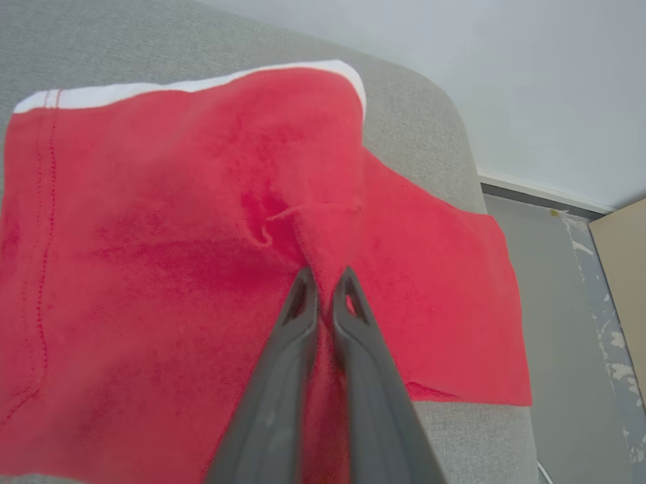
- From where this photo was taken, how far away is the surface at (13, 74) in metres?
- 0.224 m
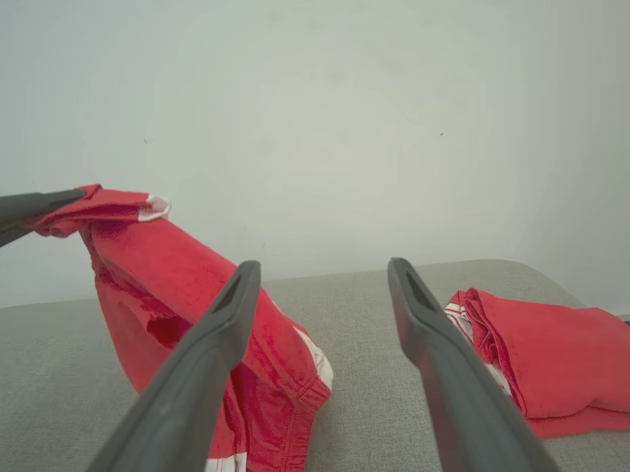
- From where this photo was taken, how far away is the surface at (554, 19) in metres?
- 0.550 m
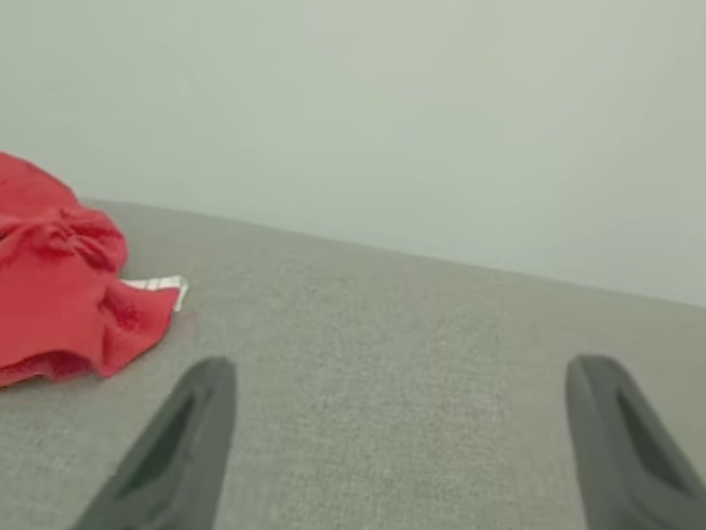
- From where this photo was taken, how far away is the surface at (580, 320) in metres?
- 0.446 m
